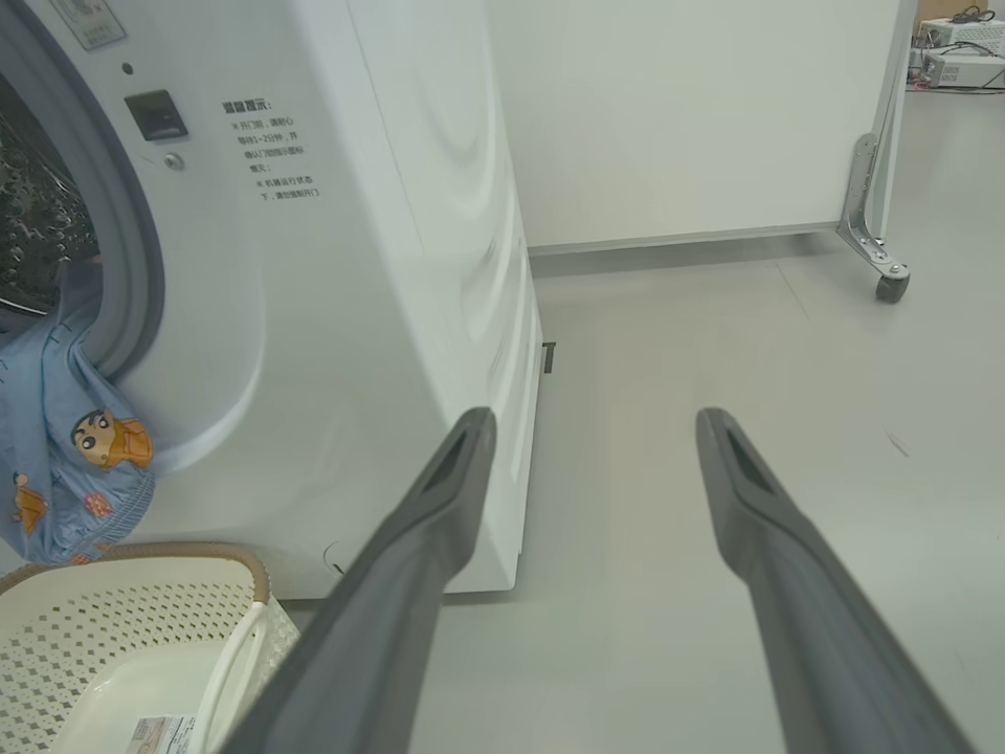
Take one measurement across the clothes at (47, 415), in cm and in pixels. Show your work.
Physical size ≈ 17.3 cm
Edge pixels: (27, 327), (82, 560)
Size in pixels = √((82 - 27)² + (560 - 327)²) = 239 px
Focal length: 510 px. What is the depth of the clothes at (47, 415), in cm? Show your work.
Depth = focal length · physical size / size in pixels = 510 · 17.3 / 239 = 36.9 cm
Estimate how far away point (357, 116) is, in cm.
25.3
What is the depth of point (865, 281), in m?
0.97
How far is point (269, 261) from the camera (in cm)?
27.9
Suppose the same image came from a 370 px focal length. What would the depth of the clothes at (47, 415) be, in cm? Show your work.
Depth = focal length · physical size / size in pixels = 370 · 17.3 / 239 = 26.8 cm
